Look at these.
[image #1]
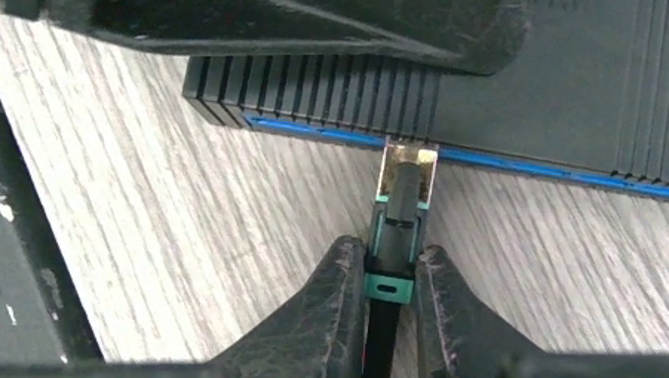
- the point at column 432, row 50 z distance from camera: 11.7 cm
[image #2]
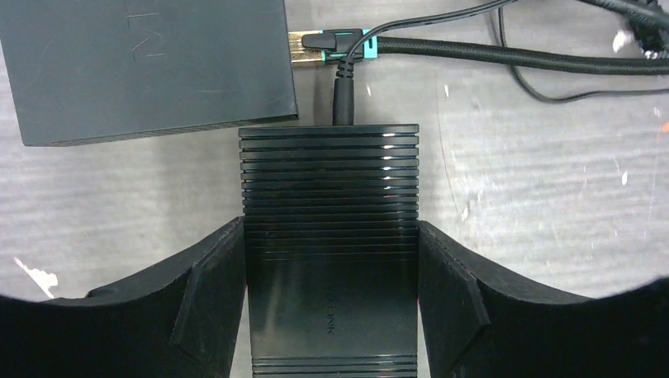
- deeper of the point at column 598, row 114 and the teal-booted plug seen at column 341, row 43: the point at column 598, row 114
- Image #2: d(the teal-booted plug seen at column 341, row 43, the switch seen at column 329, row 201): 6.4 cm
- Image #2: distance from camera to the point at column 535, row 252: 17.1 cm
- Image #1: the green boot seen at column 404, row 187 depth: 13.4 cm
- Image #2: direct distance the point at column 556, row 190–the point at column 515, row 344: 12.8 cm
